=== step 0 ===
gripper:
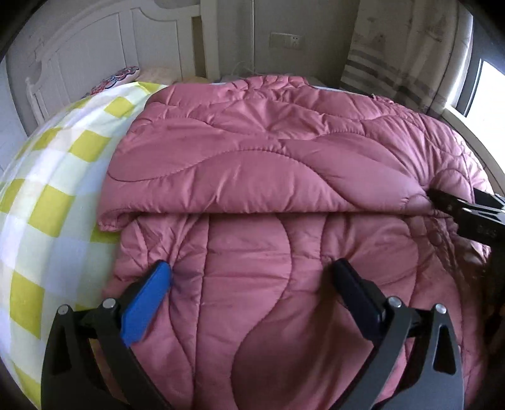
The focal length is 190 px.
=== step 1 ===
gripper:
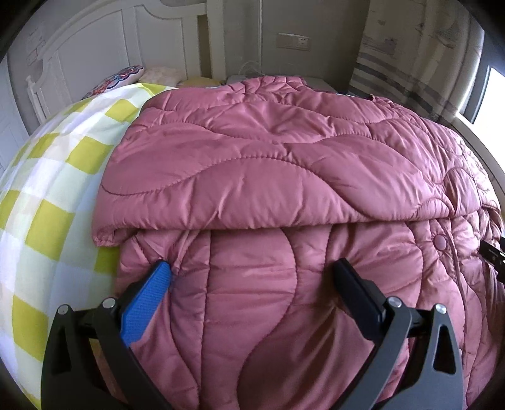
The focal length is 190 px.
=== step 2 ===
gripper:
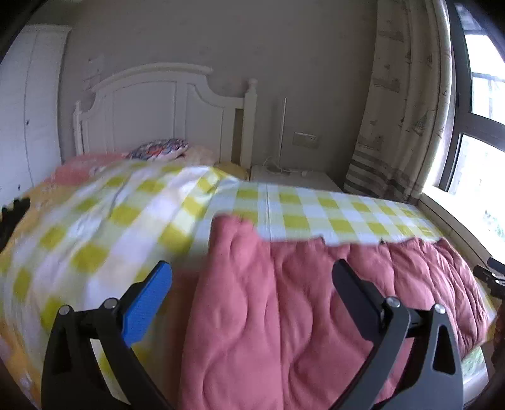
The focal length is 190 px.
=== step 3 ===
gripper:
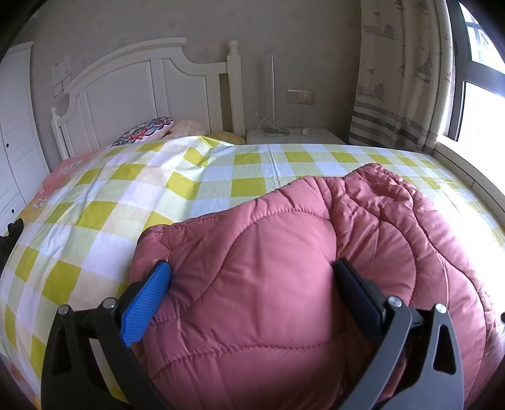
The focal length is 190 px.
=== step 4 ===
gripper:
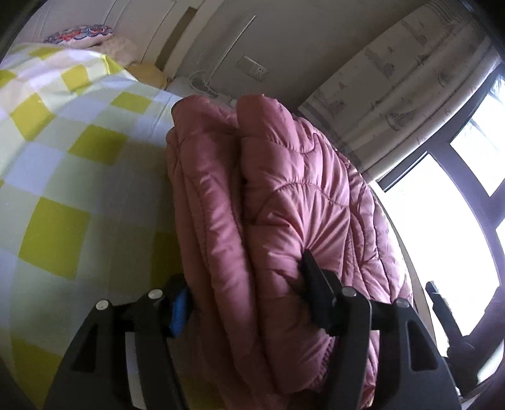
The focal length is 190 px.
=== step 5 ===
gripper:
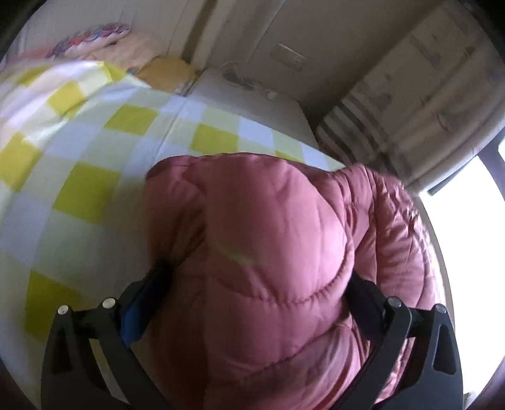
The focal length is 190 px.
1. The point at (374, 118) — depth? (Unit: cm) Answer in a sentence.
In camera coordinates, the point at (374, 118) has a depth of 62.7cm.
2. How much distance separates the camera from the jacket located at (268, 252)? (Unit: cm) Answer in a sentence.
The depth at the jacket located at (268, 252) is 6.5cm.
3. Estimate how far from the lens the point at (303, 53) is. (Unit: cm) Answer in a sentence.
The distance between the lens and the point at (303, 53) is 69.0cm.
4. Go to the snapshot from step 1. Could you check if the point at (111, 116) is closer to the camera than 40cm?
Yep
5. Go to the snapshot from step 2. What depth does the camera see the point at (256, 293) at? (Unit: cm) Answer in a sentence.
The distance between the lens and the point at (256, 293) is 19.0cm.
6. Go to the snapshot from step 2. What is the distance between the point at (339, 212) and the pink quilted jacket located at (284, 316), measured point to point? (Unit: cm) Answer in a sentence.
The estimated distance from the pink quilted jacket located at (284, 316) to the point at (339, 212) is 39.6cm.
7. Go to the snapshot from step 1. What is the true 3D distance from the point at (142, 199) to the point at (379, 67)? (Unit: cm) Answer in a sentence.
The direct distance between the point at (142, 199) and the point at (379, 67) works out to 92.2cm.
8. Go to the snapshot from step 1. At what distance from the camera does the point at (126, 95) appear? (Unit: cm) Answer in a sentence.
Looking through the camera, the point at (126, 95) is about 24.8cm away.
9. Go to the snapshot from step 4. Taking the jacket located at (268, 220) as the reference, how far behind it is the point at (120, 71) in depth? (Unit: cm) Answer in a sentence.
The distance from the camera to the point at (120, 71) exceeds that to the jacket located at (268, 220) by 9.1cm.
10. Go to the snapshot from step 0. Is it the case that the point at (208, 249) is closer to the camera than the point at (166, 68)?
Yep
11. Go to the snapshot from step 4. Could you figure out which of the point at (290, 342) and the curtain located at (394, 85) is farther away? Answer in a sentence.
Looking at the point at (290, 342) and the curtain located at (394, 85), the one further back is the curtain located at (394, 85).
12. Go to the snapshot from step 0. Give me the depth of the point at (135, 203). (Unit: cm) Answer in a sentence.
The point at (135, 203) has a depth from the camera of 10.2cm.
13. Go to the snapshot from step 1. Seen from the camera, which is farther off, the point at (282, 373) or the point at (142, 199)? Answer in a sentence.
In terms of distance to the camera, between the point at (282, 373) and the point at (142, 199) the larger belongs to the point at (142, 199).
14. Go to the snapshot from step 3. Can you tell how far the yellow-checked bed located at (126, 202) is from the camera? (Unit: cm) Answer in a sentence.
The z-distance from the camera to the yellow-checked bed located at (126, 202) is 25.3cm.
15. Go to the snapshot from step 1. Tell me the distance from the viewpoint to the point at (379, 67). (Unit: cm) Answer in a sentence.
The picture puts the point at (379, 67) at a depth of 51.5cm.
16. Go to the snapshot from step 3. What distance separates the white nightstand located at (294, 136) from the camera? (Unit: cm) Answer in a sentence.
The depth of the white nightstand located at (294, 136) is 100.8cm.
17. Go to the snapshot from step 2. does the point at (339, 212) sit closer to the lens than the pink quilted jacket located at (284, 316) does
Nope
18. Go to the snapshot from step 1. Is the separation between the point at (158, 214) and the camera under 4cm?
Nope
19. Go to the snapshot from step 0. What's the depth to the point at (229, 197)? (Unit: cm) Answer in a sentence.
The depth of the point at (229, 197) is 10.1cm.
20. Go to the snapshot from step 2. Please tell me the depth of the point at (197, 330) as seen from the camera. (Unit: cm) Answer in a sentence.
The picture puts the point at (197, 330) at a depth of 14.0cm.
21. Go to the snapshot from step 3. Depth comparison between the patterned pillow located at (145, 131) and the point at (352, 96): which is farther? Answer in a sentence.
Of the two, the patterned pillow located at (145, 131) and the point at (352, 96), the farther is the point at (352, 96).
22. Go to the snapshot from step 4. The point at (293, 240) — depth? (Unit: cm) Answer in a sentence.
The range from the camera to the point at (293, 240) is 9.9cm.
